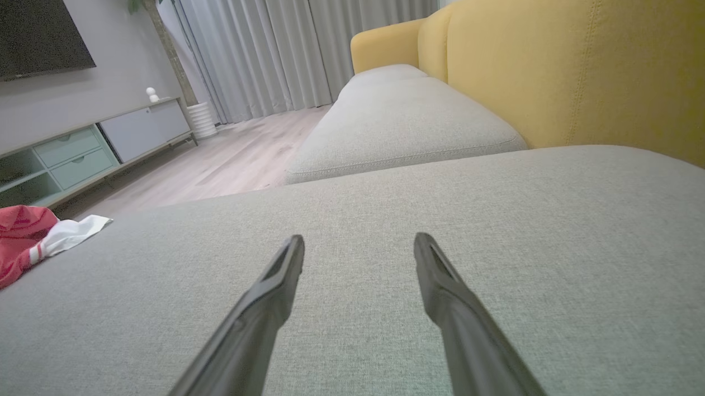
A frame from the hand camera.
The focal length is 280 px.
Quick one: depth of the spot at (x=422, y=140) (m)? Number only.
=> 0.614
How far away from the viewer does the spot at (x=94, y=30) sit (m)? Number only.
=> 2.313
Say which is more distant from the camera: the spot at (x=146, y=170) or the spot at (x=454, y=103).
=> spot at (x=146, y=170)
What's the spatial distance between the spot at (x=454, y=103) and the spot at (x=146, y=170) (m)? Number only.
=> 2.699
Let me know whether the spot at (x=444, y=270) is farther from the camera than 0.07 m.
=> yes
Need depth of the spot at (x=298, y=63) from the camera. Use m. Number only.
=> 3.524
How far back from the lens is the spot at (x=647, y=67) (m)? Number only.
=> 0.428
